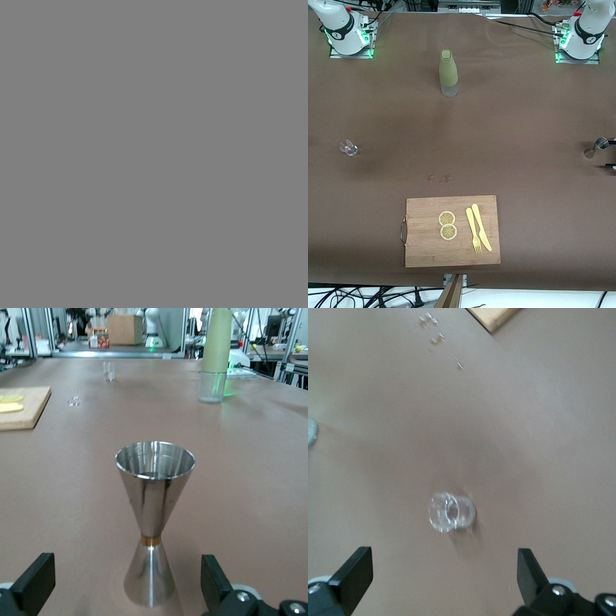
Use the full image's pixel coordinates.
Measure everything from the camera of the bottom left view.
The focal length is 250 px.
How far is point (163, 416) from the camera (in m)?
0.593
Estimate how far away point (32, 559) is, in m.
0.220
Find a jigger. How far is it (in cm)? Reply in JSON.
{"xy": [154, 494], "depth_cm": 14.8}
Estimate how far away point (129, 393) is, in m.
0.800
